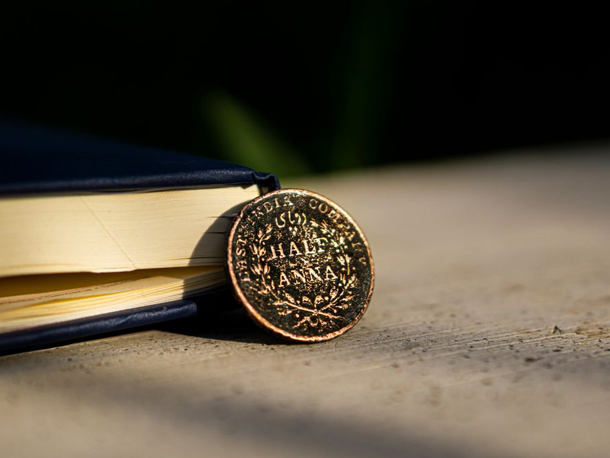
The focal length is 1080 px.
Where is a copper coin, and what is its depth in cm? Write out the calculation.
Location: (300, 266)
Edge pixels: (251, 201), (348, 329)
Apparent size = √((348 − 251)² + (329 − 201)²) = 161 px
Physical size ≈ 3.1 cm
Depth = focal length × physical size ÷ apparent size = 1080 × 3.1 ÷ 161 = 20.8 cm
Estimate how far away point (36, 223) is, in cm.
19.8
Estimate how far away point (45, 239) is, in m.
0.200
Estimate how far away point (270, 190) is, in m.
0.214
